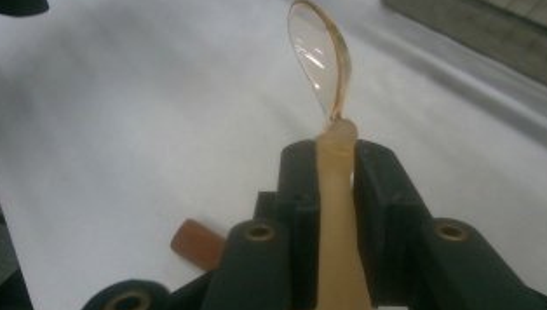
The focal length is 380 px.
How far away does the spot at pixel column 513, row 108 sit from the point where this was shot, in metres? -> 0.152 metres
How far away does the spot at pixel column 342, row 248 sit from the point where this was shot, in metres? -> 0.081 metres
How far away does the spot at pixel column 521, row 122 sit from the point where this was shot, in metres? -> 0.149 metres
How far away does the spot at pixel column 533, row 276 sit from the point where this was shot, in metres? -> 0.127 metres
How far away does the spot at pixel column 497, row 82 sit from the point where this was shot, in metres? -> 0.159 metres
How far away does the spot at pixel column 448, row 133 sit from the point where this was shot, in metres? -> 0.159 metres
